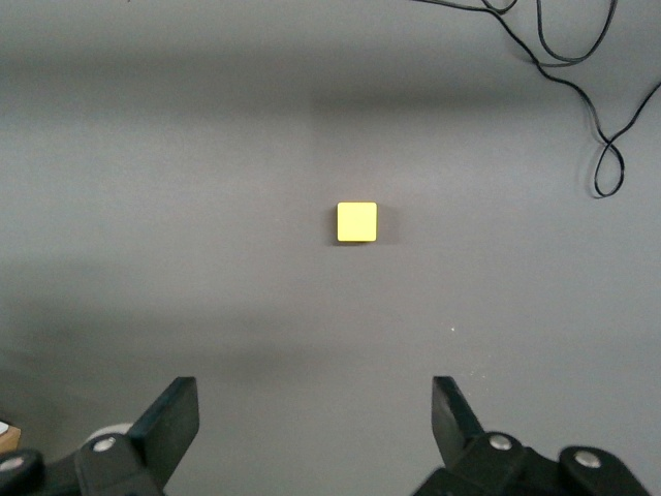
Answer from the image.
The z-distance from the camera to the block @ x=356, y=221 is 52.0cm.
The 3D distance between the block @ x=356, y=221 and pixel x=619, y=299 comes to 39.4cm.
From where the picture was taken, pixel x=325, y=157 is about 56.0cm away.
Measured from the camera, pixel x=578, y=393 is 58.2cm away.
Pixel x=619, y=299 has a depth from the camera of 56.3cm.
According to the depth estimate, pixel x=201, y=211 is 57.8cm from the camera.
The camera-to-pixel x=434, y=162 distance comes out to 55.4cm.
